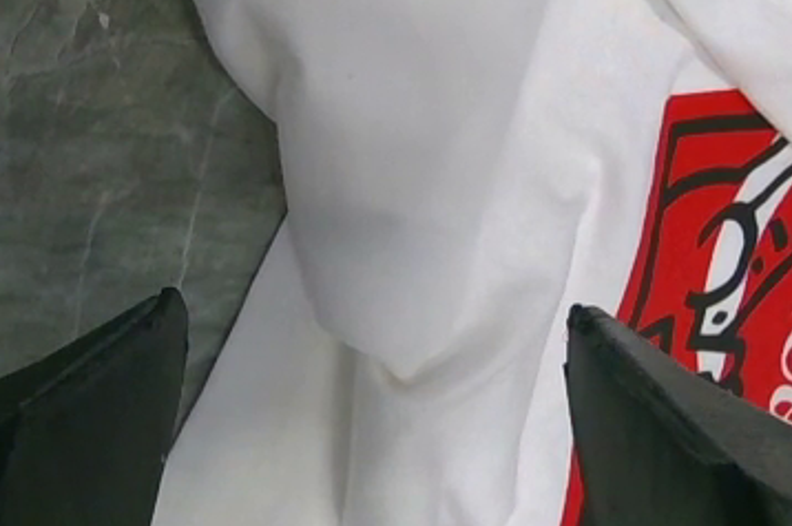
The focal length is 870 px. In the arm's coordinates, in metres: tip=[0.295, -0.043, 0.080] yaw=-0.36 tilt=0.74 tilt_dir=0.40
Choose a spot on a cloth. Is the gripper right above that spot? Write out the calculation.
Cloth: pixel (571, 40)
Going straight down, the gripper lands at: (218, 193)
Error right in the picture ≈ 0.104 m
Error up in the picture ≈ 0.026 m
Picture right, in the arm's axes = (cos(yaw), sin(yaw)) = (cos(-0.36), sin(-0.36)) = (0.936, -0.352)
Picture up, in the arm's axes = (-sin(yaw), cos(yaw)) = (0.352, 0.936)
Move = error right × picture right + error up × picture up = 0.104 × (0.936, -0.352) + 0.026 × (0.352, 0.936) = (0.106, -0.012) m
Goal = tip + move = (0.295, -0.043) + (0.106, -0.012) = (0.401, -0.055) m
Length of the move = √(0.106² + (-0.012)²) = 0.107 m
Lined up (within 0.02 m)? 0.107 ≥ 0.02, so no
